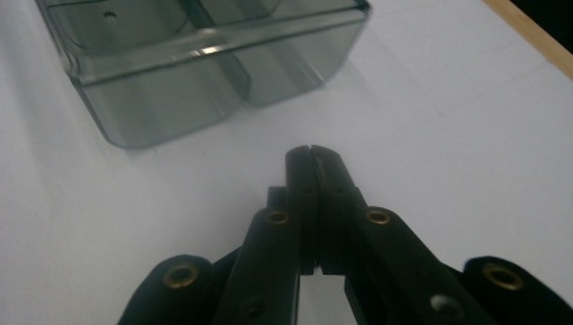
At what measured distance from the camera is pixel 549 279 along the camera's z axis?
14.3 centimetres

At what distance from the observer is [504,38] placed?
9.85 inches

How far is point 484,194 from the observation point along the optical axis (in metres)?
0.161

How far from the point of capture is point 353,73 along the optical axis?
0.183 meters

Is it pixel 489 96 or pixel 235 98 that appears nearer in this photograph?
pixel 235 98

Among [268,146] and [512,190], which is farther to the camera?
[512,190]

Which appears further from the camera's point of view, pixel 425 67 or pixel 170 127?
pixel 425 67

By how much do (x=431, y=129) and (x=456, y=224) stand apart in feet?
0.193

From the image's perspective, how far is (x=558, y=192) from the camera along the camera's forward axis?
0.576 feet

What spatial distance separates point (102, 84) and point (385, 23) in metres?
0.200

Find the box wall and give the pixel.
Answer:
(203, 95)

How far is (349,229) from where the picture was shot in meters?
0.076

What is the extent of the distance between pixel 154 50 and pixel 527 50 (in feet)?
0.981

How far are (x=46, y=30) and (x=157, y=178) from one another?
100mm

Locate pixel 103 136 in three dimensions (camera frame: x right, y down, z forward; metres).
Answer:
(-0.073, -0.011, 0.118)

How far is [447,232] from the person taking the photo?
14.3cm

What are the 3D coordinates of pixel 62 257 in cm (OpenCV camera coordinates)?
(-7.8, 3.3, 10.2)

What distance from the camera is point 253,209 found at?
0.125 metres
